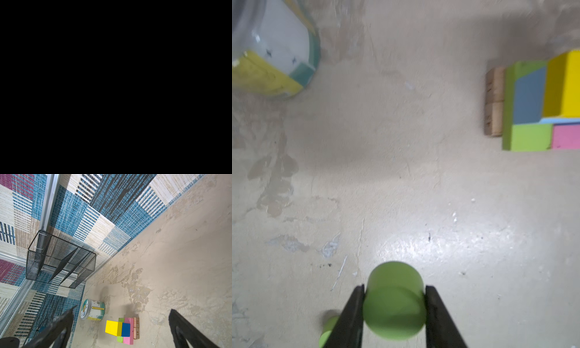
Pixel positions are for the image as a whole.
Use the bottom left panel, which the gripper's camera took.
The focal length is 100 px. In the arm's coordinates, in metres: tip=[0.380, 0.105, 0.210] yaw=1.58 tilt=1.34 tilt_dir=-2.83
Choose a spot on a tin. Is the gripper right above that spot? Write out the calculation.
Tin: pixel (92, 312)
Going straight down, the gripper lands at: (200, 333)
Error right in the picture: about -0.359 m
Error up in the picture: about 0.103 m
Picture right, in the arm's axes = (cos(yaw), sin(yaw)) = (cos(1.58), sin(1.58)) = (-0.009, 1.000)
Picture up, in the arm's axes = (-sin(yaw), cos(yaw)) = (-1.000, -0.009)
Move = error right * picture right + error up * picture up = -0.359 * (-0.009, 1.000) + 0.103 * (-1.000, -0.009) = (-0.100, -0.360) m
New position = tip + move = (0.380, 0.105) + (-0.100, -0.360) = (0.280, -0.255) m
Distance to move = sqrt((-0.100)^2 + (-0.360)^2) = 0.374 m
Lined up (within 0.02 m)? 0.374 >= 0.02, so no
